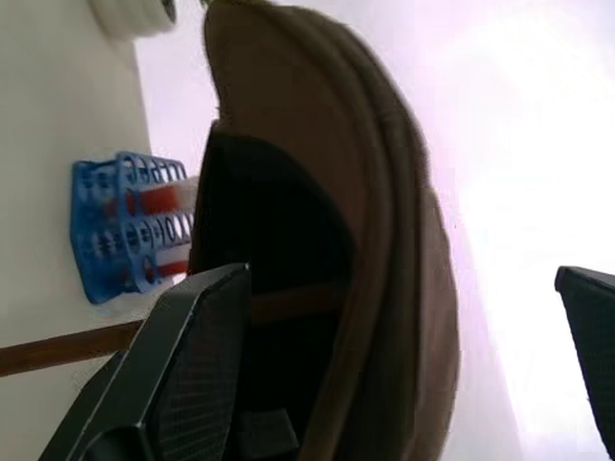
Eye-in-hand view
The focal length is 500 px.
shallower of point (134, 354) and point (126, 201)	point (134, 354)
range to point (334, 426)	80 millimeters
point (371, 174) distance from viewpoint	85 millimeters
point (569, 41) depth value	783 millimeters
point (380, 243) depth estimate	81 millimeters
point (364, 99) camera distance	91 millimeters
